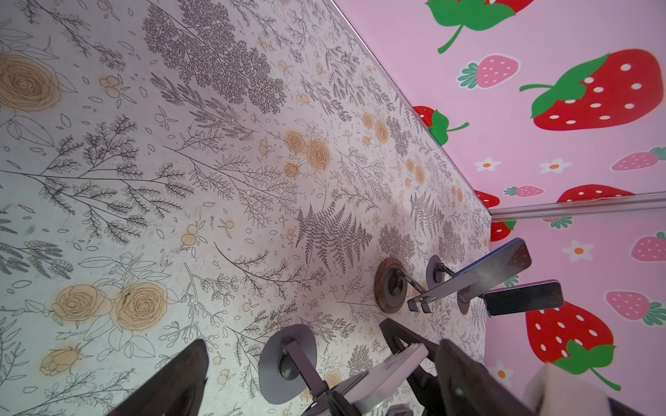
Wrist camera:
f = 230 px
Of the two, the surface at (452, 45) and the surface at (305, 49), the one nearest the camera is the surface at (305, 49).
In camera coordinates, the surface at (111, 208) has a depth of 201 mm.
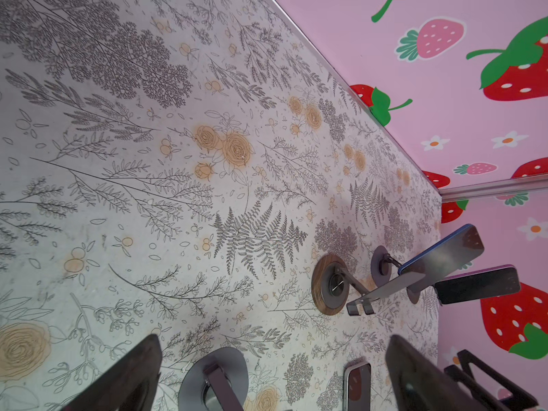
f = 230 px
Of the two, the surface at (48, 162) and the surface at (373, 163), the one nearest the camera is the surface at (48, 162).
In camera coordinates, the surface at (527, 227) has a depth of 634 mm.
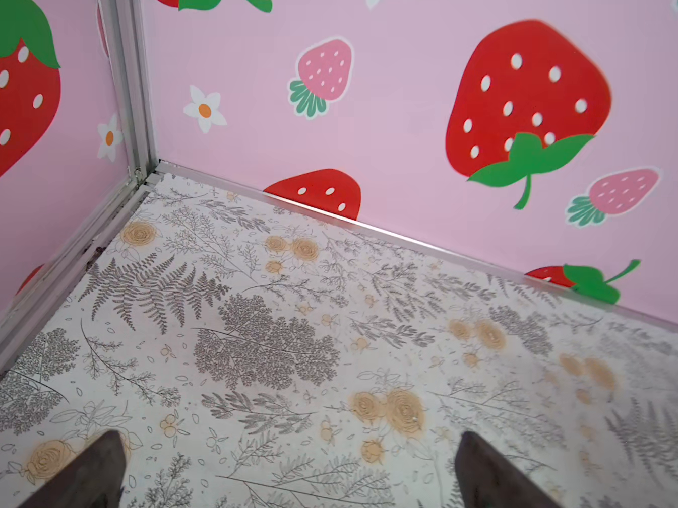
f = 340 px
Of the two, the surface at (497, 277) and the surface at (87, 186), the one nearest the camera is the surface at (87, 186).
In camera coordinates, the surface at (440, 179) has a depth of 508 mm.
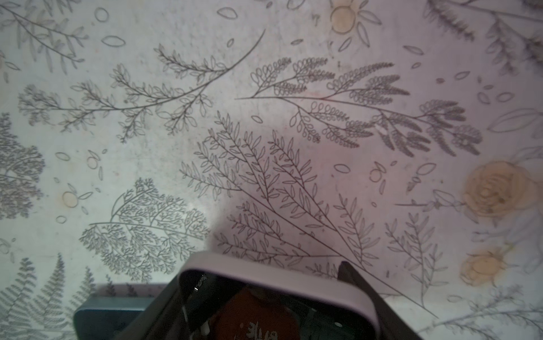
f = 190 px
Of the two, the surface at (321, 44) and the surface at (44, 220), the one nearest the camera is the surface at (321, 44).
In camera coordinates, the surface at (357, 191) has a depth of 95 mm.
